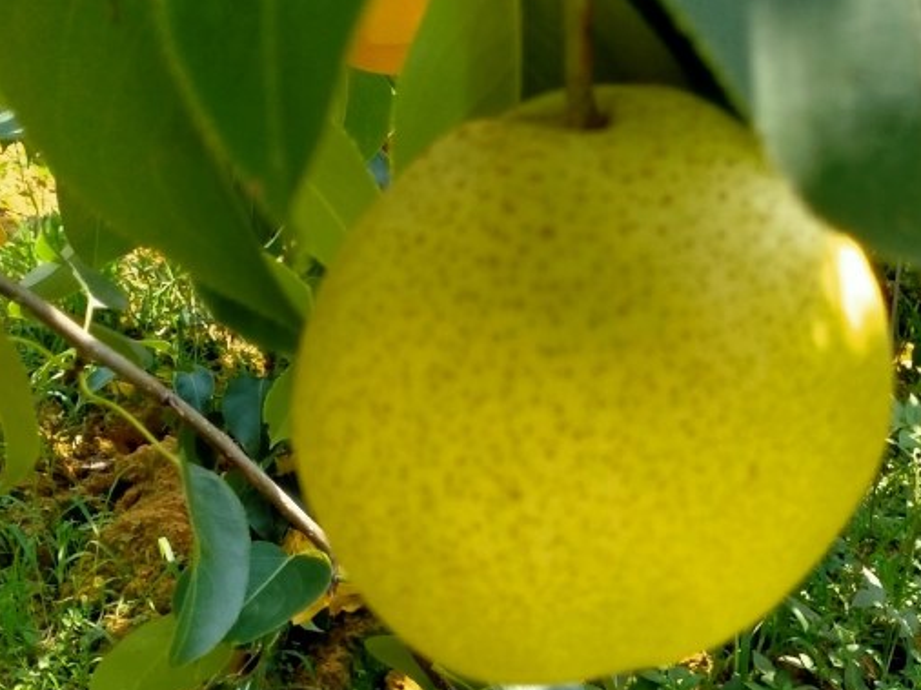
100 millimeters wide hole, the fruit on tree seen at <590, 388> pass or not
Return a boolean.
True
